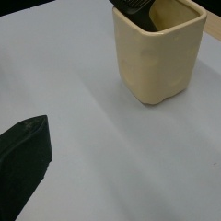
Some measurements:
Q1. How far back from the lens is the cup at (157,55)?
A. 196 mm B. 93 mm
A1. A

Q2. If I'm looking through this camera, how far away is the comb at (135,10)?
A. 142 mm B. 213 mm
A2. B

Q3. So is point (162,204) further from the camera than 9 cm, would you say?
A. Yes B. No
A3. A

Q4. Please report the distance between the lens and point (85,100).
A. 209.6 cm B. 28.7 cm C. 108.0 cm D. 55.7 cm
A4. B

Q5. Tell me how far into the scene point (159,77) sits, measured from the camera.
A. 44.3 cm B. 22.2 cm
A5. B

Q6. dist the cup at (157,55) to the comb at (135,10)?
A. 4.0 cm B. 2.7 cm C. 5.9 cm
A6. C

